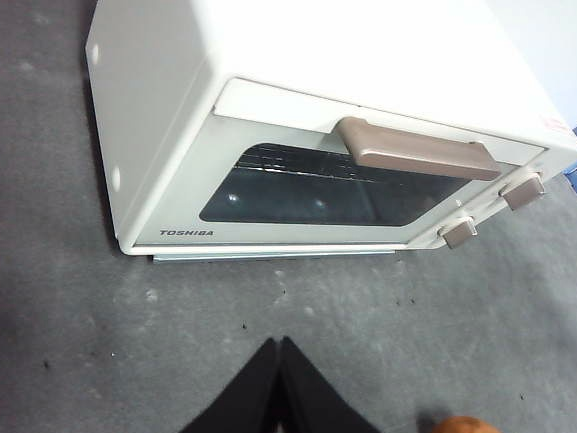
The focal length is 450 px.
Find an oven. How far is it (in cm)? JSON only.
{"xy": [332, 131], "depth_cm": 26.0}
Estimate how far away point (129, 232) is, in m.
0.306
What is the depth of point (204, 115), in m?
0.218
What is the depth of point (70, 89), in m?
0.410
